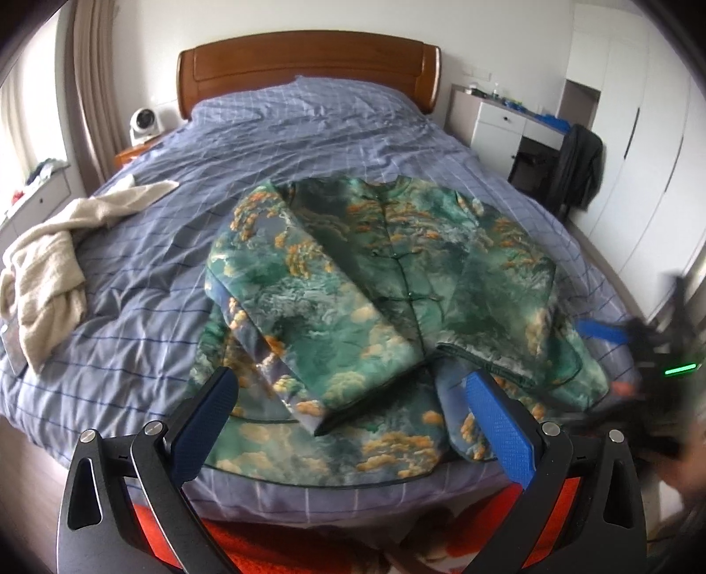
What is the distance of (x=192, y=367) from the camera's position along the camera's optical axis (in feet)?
0.886

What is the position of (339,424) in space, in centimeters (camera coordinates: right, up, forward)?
(-1.1, -12.5, 24.0)

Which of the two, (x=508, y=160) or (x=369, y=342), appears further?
(x=508, y=160)

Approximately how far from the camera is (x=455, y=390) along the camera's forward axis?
0.888 ft

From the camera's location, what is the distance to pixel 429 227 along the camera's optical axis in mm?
505

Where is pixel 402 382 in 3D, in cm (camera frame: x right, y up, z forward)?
(5.5, -9.4, 27.8)

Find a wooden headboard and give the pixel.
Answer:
(309, 62)

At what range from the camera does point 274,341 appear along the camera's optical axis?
0.913 ft

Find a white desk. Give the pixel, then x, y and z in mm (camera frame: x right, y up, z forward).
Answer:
[508, 124], at (1116, 1205, 1426)

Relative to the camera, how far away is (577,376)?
0.276 meters

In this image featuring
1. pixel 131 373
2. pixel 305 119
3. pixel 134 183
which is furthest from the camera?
pixel 305 119

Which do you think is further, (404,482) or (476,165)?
(476,165)

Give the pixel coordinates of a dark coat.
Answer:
[579, 164]

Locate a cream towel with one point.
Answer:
(45, 265)

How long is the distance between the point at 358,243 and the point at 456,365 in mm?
258

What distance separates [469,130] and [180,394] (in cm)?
210.0

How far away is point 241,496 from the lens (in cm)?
20.6

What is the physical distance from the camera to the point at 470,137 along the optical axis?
5.152 feet

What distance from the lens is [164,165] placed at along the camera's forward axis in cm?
72.6

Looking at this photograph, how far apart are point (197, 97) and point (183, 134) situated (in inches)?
23.44

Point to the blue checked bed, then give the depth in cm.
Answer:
(309,133), 102.9 cm

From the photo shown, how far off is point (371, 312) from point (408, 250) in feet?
0.576
